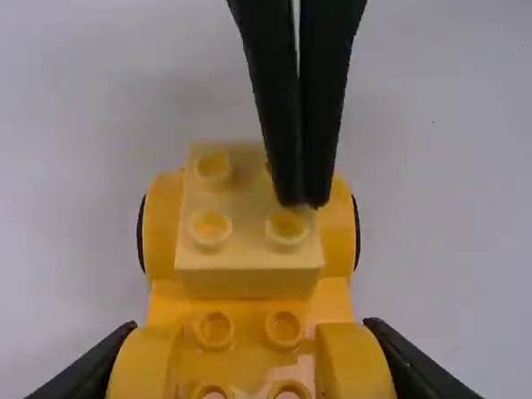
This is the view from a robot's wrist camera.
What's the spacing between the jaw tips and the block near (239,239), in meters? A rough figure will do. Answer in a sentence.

The gap from the gripper tips to the block near (239,239) is around 0.03m.

